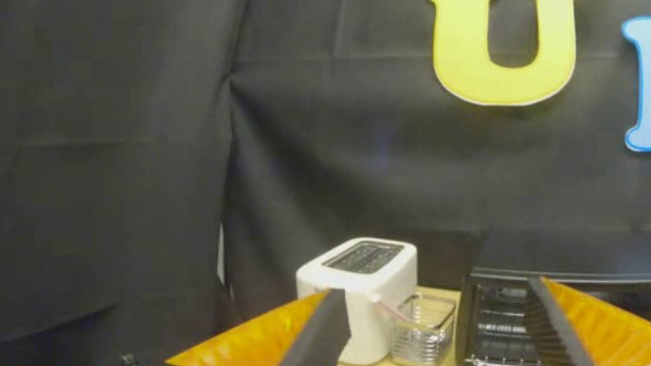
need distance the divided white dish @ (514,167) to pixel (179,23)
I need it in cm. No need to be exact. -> Divided white dish not found.
